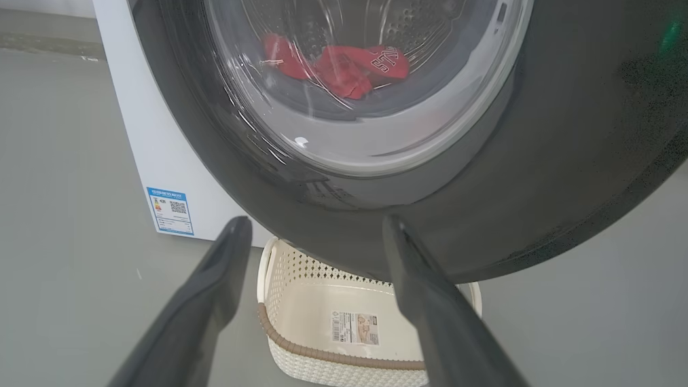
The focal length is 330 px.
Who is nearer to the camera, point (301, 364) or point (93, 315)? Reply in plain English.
Point (301, 364) is nearer the lens.
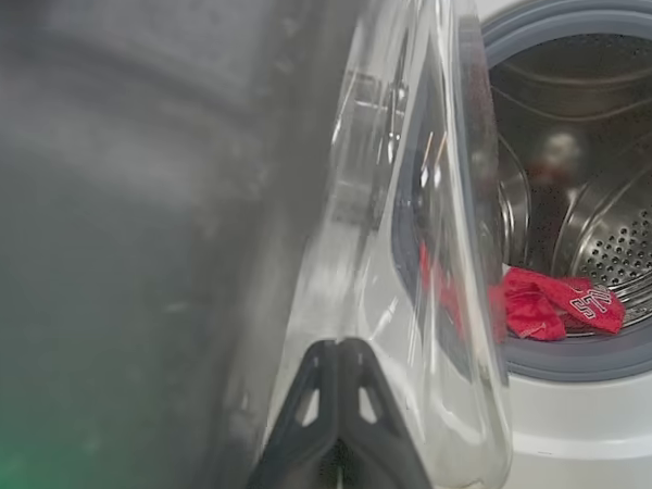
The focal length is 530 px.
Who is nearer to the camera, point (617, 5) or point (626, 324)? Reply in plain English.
Point (617, 5) is nearer the lens.
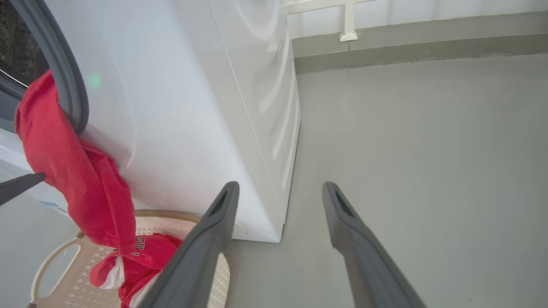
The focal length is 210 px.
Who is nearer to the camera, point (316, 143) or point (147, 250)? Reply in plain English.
Point (147, 250) is nearer the lens.
